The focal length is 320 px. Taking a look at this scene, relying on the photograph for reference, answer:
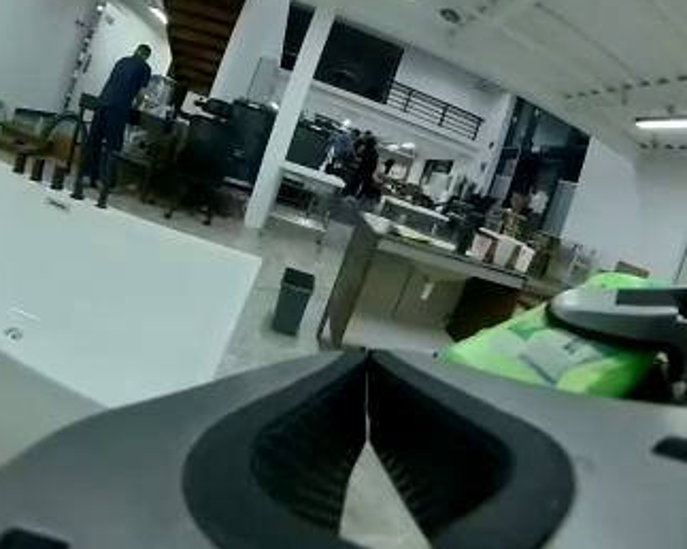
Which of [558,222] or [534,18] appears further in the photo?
[558,222]

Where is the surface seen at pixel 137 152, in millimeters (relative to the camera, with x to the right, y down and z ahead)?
(-2369, -1269, 3128)

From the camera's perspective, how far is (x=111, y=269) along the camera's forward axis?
2.345ft

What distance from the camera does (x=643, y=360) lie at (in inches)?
5.89

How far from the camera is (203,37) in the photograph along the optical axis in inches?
146.71

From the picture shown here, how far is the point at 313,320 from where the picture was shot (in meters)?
2.11

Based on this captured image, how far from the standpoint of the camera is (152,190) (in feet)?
10.47

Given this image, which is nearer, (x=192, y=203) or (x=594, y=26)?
(x=594, y=26)

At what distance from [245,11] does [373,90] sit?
2.68 metres

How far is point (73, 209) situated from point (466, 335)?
1.92 m

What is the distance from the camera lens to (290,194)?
3998 millimetres

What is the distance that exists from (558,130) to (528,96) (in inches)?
69.49

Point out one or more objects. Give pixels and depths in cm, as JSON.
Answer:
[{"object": "bottle", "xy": [547, 347], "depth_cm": 17.0}]

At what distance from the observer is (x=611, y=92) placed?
2753 mm

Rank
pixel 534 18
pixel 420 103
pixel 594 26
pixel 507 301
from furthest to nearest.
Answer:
pixel 420 103 > pixel 534 18 > pixel 594 26 > pixel 507 301

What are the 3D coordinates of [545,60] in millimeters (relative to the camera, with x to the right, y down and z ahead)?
(2441, -2438, 2834)

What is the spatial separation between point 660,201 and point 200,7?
760.9cm

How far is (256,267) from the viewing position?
3.453 ft
